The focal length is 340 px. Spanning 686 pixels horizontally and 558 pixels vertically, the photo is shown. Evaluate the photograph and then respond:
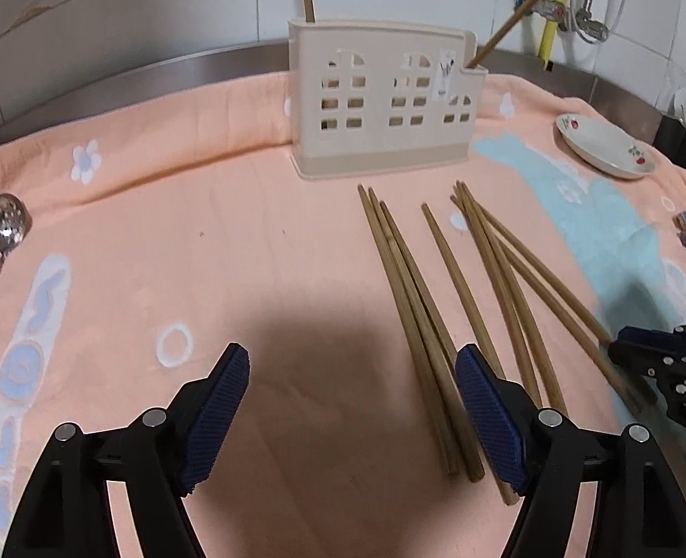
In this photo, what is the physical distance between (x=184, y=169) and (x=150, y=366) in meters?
0.22

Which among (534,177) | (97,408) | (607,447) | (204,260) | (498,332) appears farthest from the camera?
(534,177)

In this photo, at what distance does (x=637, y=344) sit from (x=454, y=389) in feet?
0.43

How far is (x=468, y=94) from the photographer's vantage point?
0.28 m

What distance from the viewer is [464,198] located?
0.927ft

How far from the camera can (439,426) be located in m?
0.15

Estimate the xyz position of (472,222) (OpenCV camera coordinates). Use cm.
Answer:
(10.7, -4.5, 26.2)

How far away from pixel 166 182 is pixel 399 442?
30.5 centimetres

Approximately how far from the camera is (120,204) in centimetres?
27.5

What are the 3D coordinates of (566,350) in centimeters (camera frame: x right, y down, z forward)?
(14.6, 4.9, 18.4)

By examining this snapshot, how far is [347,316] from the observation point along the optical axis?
0.664 feet

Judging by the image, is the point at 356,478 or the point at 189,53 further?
the point at 189,53

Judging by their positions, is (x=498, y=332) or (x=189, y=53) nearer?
(x=498, y=332)

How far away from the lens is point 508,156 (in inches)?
14.40

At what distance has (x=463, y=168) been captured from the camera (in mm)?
335

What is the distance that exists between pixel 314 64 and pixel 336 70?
0.02 m

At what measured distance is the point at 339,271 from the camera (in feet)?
0.74

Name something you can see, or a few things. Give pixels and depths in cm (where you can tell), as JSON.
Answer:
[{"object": "slotted metal spoon", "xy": [2, 234]}, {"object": "orange towel", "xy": [184, 212], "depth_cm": 26.6}, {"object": "cream utensil holder", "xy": [382, 107], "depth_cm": 26.6}]
